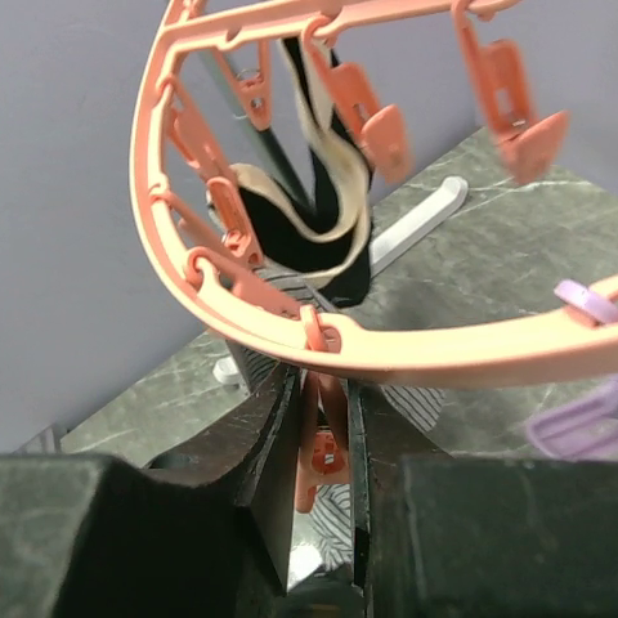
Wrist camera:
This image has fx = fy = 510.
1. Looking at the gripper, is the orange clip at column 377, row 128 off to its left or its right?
right
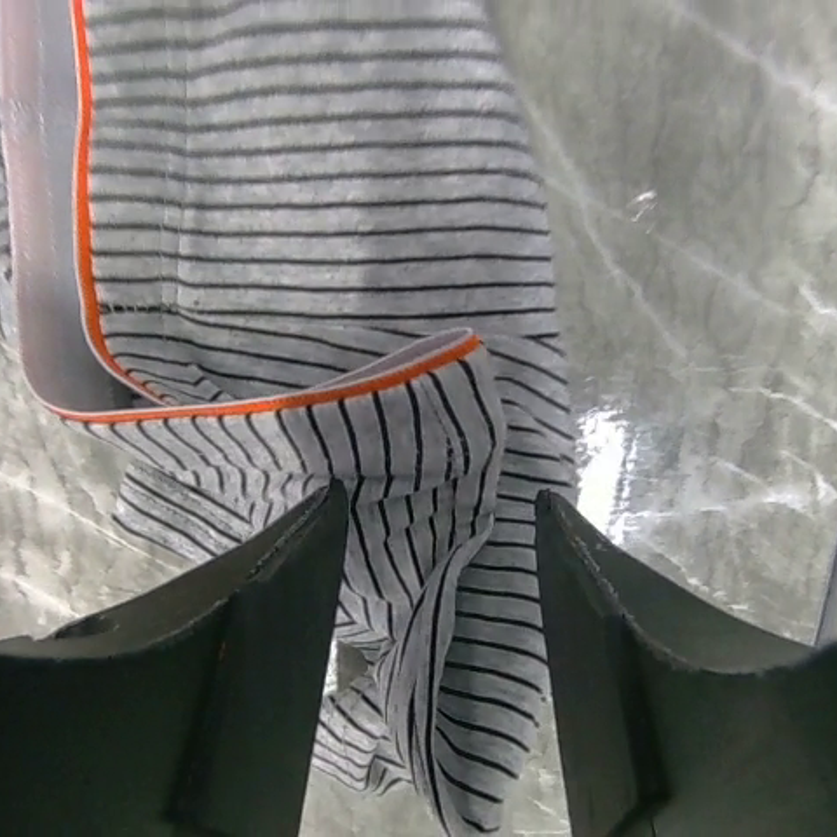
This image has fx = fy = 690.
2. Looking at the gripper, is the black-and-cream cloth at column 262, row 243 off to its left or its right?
left
